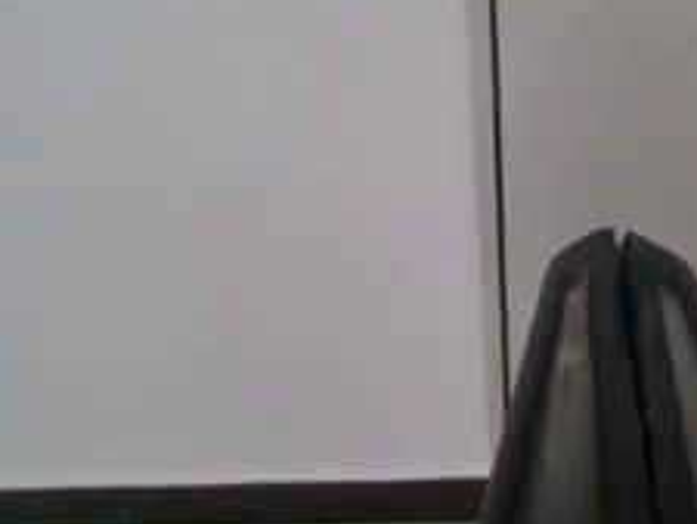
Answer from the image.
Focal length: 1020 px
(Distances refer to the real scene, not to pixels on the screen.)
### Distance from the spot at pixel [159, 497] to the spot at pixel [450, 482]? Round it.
32 centimetres.

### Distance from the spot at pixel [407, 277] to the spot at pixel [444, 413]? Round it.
19 centimetres.

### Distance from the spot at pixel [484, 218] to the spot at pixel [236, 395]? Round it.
64 centimetres.

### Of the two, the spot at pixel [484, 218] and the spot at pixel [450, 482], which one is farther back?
The spot at pixel [450, 482].

